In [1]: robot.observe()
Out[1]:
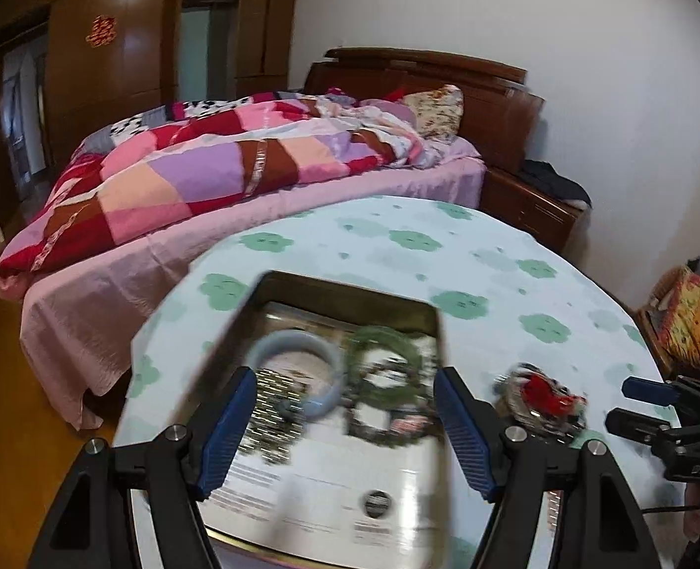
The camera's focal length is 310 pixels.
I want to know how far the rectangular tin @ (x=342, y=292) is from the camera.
247 millimetres
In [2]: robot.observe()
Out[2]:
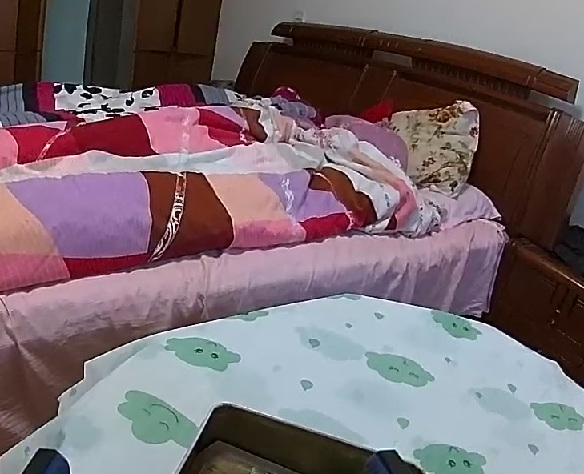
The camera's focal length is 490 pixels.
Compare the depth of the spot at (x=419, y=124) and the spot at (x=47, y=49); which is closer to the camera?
The spot at (x=419, y=124)
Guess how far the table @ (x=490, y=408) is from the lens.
431 millimetres
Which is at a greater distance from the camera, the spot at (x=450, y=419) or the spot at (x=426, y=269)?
The spot at (x=426, y=269)
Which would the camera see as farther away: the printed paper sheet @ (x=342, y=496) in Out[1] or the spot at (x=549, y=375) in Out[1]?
The spot at (x=549, y=375) in Out[1]
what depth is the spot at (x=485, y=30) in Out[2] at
1914 millimetres
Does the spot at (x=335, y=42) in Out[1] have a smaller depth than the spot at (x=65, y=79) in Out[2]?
Yep
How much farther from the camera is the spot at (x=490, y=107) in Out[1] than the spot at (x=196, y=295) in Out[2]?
456 millimetres
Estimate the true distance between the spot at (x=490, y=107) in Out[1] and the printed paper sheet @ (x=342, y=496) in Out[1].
1785 millimetres
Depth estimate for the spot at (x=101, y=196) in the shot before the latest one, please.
562 millimetres
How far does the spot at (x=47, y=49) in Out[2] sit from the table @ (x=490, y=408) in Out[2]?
3933 millimetres
